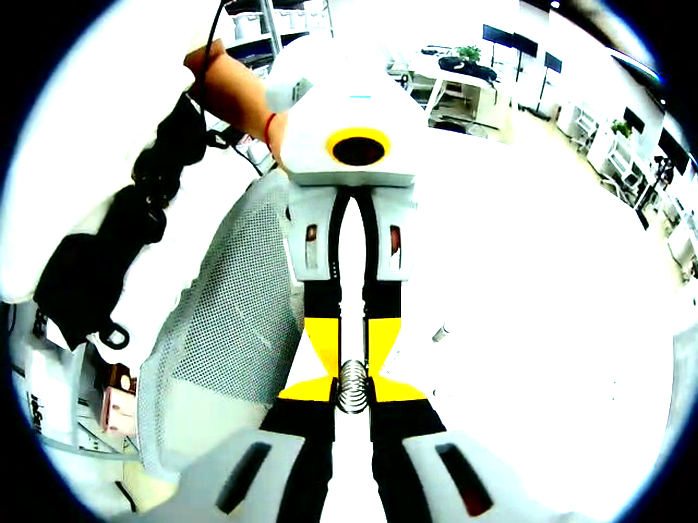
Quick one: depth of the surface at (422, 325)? approx. 304 mm
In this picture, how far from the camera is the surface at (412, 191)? approx. 138 mm
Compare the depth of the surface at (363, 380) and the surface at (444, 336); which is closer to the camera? the surface at (363, 380)
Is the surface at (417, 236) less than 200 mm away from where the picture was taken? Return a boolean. true
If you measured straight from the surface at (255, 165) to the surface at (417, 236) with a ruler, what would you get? approx. 1976 mm
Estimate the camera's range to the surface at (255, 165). approx. 1687 mm
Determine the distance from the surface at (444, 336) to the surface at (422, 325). approx. 52 mm
